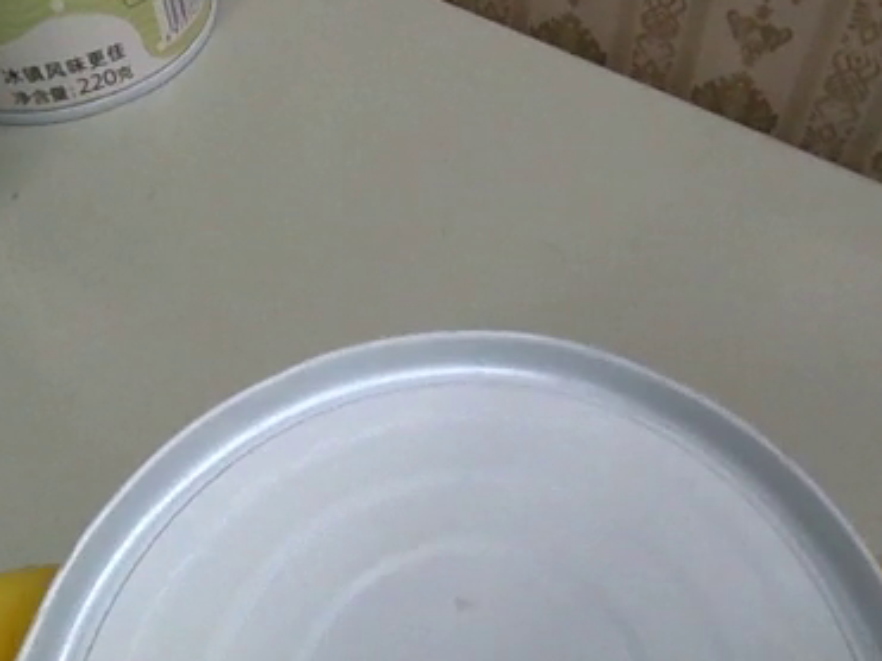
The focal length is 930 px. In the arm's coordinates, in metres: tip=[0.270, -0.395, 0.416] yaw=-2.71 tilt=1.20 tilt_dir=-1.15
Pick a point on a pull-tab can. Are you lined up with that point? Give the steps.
Pull-tab can: pixel (457, 597)
Spot straight below the gripper: (482, 604)
Gap right in the picture: about -0.003 m
Gap up in the picture: about -0.006 m
Picture right, in the arm's axes = (cos(yaw), sin(yaw)) = (cos(-2.71), sin(-2.71)) = (-0.908, -0.418)
Picture up, in the arm's axes = (-sin(yaw), cos(yaw)) = (0.418, -0.908)
Move = gap right * picture right + gap up * picture up = -0.003 * (-0.908, -0.418) + (-0.006) * (0.418, -0.908) = (0.000, 0.007) m
Goal = tip + move = (0.270, -0.395) + (0.000, 0.007) = (0.270, -0.388) m
Distance to move = sqrt(0.000^2 + 0.007^2) = 0.007 m
Lined up (within 0.02 m)? 0.007 < 0.02, so yes
